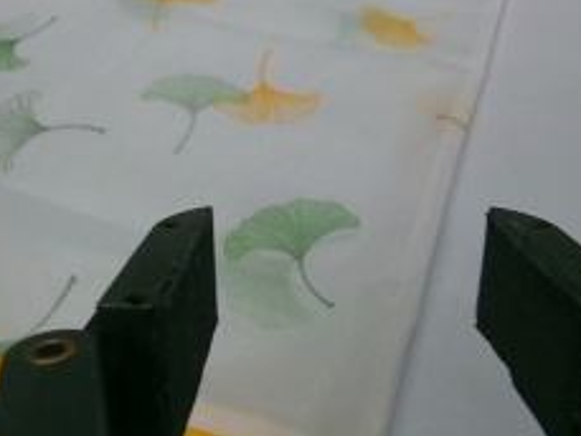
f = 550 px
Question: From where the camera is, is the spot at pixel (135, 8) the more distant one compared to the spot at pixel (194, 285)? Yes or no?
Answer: Yes.

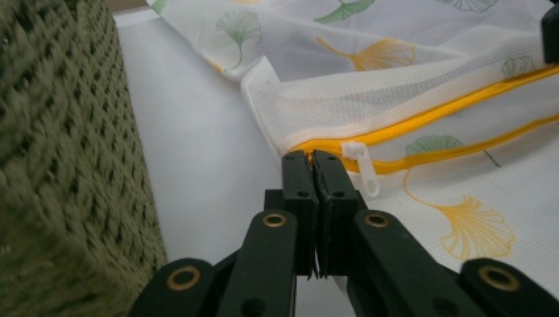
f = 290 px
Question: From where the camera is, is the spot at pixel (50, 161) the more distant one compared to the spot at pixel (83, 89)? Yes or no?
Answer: No.

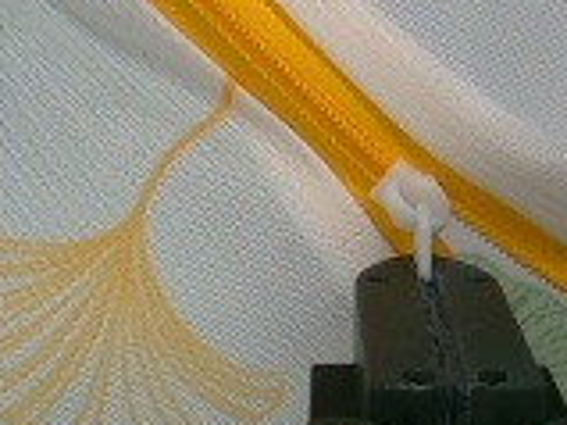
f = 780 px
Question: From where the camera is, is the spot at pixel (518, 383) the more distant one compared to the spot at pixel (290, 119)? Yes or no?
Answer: No.

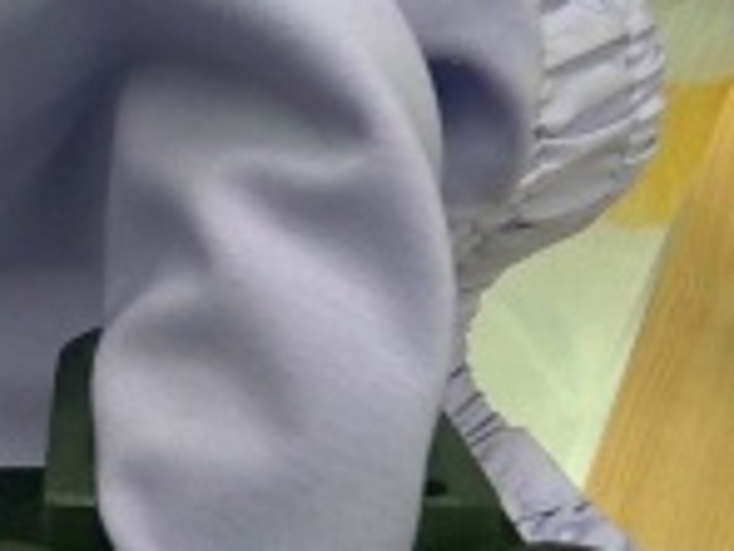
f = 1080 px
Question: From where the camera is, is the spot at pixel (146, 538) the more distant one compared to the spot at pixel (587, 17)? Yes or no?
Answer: No.

